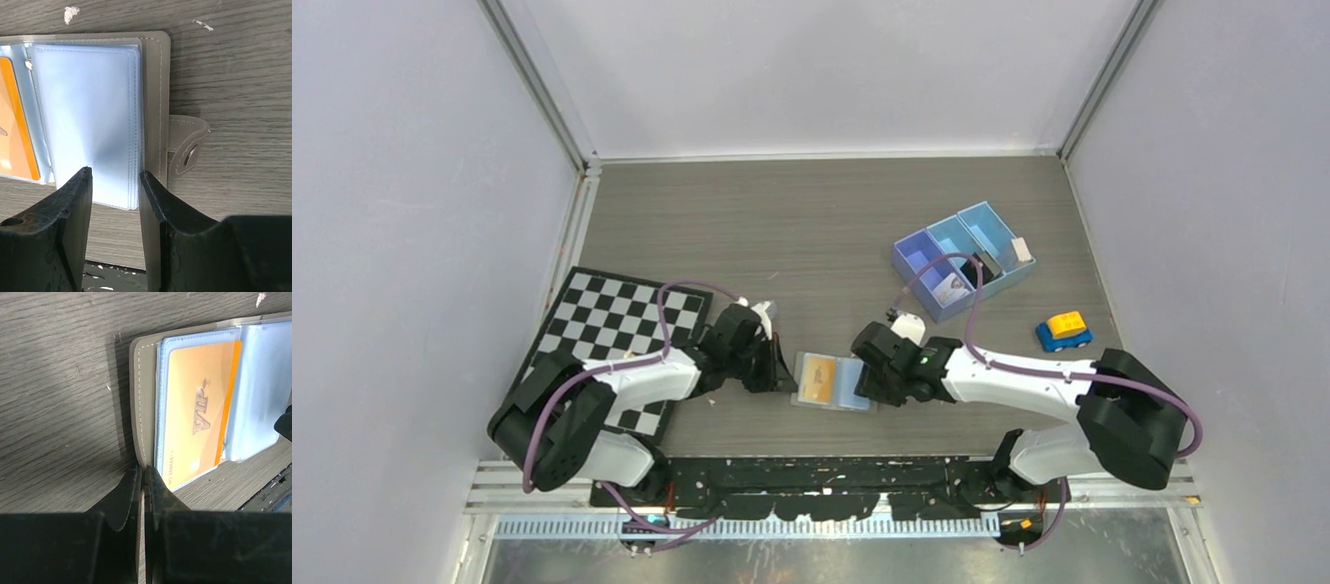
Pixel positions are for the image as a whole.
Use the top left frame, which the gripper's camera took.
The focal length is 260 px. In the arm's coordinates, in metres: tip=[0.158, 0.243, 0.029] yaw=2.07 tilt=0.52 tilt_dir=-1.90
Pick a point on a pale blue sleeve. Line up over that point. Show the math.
Pale blue sleeve: pixel (88, 115)
Where the gripper would land: (117, 173)
Gap right in the image ≈ -0.016 m
Gap up in the image ≈ 0.034 m
Image right, in the arm's axes = (cos(yaw), sin(yaw)) = (cos(2.07), sin(2.07)) = (-0.479, 0.878)
Image up, in the arm's axes = (-sin(yaw), cos(yaw)) = (-0.878, -0.479)
Move = gap right × image right + gap up × image up = -0.016 × (-0.479, 0.878) + 0.034 × (-0.878, -0.479) = (-0.022, -0.030) m
New position = tip + move = (0.158, 0.243) + (-0.022, -0.030) = (0.136, 0.213) m
Length of the move = √((-0.022)² + (-0.030)²) = 0.037 m
Lined up to begin with (within 0.02 m)? 0.037 ≥ 0.02, so no
